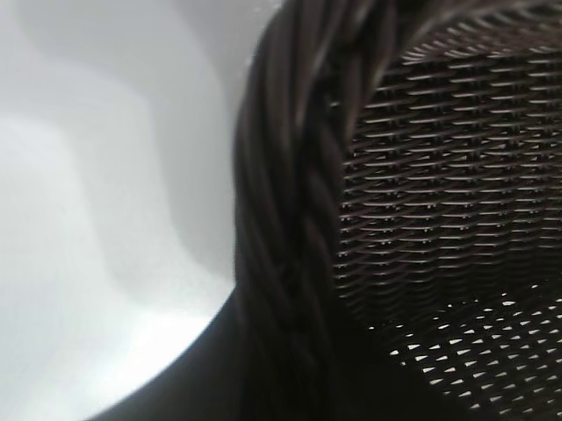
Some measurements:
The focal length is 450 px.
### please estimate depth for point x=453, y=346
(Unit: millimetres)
211 millimetres

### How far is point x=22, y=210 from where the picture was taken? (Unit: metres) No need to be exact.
0.17 metres

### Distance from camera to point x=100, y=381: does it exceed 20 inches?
no

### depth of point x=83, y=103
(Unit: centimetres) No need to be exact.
17 centimetres

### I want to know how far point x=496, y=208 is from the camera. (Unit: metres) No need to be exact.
0.21 metres

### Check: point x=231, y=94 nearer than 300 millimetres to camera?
yes

